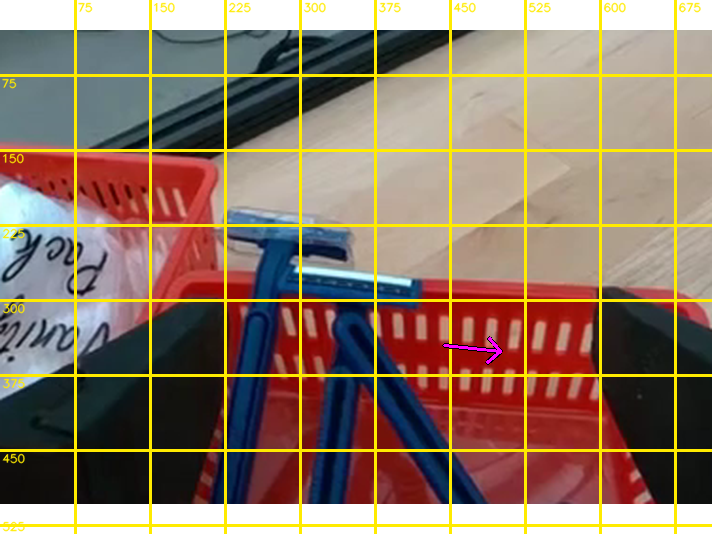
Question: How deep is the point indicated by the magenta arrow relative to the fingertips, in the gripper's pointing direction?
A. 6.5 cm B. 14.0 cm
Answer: A. 6.5 cm

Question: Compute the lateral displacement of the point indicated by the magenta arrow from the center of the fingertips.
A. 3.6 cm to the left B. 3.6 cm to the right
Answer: B. 3.6 cm to the right

